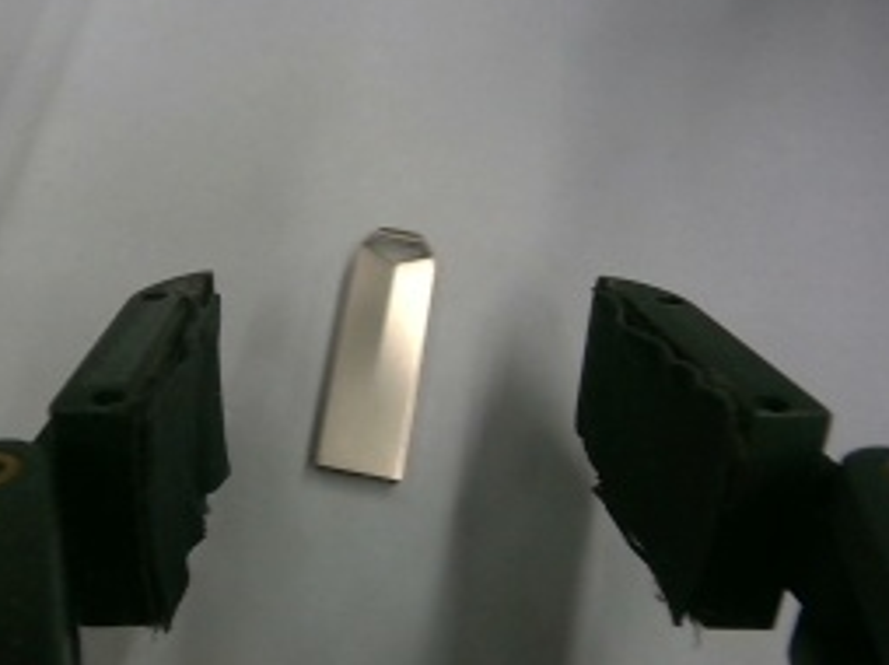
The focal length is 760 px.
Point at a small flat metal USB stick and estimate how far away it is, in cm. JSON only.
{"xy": [376, 351], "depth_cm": 11.6}
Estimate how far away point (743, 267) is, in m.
0.123
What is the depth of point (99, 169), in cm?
12.7
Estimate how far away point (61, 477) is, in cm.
6.8
